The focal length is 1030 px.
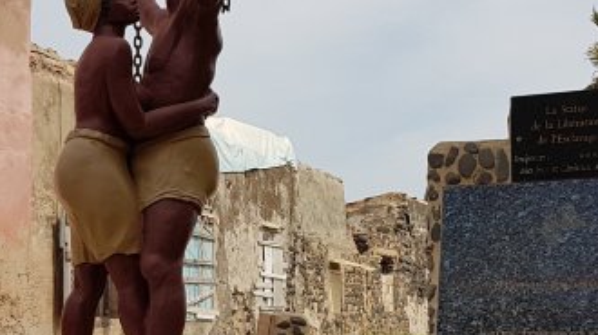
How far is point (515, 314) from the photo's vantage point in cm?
358

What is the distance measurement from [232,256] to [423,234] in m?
8.63

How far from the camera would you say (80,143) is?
346 cm

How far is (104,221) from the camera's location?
345 centimetres

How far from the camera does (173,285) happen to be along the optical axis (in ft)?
11.2

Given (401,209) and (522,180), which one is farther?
(401,209)

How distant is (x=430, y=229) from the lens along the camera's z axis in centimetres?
390

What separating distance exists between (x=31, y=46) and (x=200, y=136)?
5883mm

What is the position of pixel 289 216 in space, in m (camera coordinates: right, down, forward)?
(-0.14, 0.71, 14.81)

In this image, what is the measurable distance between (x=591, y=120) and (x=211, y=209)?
29.9 feet

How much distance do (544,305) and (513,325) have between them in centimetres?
13

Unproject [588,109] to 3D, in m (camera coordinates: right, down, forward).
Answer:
(1.01, -0.20, 3.58)

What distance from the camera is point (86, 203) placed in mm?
3435

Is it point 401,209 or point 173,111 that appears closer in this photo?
point 173,111

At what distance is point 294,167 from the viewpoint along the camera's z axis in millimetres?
15017

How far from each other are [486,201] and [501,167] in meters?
0.14

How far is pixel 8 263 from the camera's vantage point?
843cm

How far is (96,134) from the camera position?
348cm

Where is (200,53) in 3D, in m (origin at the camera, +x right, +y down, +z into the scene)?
(-0.34, -0.39, 3.61)

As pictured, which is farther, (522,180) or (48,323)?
(48,323)

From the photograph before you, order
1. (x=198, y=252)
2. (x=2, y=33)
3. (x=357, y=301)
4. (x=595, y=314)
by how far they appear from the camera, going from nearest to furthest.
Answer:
(x=595, y=314), (x=2, y=33), (x=198, y=252), (x=357, y=301)

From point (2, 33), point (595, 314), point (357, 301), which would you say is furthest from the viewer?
point (357, 301)

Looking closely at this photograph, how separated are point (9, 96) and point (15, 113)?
5.5 inches
